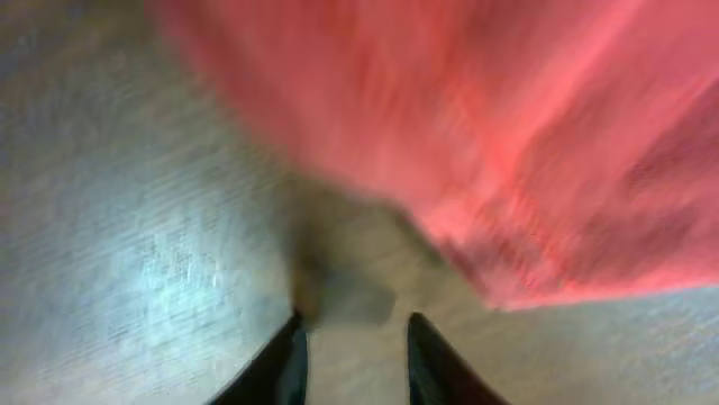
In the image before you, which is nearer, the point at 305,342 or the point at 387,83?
the point at 387,83

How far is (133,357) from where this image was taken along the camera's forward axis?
96 millimetres

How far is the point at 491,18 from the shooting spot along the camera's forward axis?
6.0 cm

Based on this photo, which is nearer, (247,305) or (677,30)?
(677,30)

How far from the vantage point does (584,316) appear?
0.390 feet

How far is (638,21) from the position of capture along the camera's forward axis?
6.6cm

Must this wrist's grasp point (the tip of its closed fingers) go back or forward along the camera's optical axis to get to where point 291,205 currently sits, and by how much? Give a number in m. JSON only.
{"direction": "back", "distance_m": 0.019}

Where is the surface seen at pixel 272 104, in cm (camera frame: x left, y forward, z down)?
(1.5, 6.3, -1.7)

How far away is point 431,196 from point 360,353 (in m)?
0.059

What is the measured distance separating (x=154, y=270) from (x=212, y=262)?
0.013 metres

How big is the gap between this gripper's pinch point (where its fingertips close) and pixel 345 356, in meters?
0.020

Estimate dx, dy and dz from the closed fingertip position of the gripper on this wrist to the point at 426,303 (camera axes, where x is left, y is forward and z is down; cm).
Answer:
(-1.9, 0.7, -0.6)

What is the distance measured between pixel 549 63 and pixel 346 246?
0.183ft

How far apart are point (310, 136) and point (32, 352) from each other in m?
0.090

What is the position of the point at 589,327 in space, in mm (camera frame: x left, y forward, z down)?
(-78, 124, 43)

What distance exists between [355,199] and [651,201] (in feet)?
0.254

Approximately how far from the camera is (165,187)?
0.228 ft

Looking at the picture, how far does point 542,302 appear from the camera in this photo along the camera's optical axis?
109 millimetres

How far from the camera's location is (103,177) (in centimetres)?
6.7

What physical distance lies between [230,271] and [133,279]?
0.021 meters

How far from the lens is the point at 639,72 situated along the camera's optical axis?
72 mm

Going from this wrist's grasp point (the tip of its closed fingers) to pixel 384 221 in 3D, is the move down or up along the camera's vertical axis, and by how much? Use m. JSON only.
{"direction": "up", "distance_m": 0.030}

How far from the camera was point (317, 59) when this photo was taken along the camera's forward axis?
6.0 centimetres

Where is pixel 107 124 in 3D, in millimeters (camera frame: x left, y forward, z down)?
(43, 61, -13)
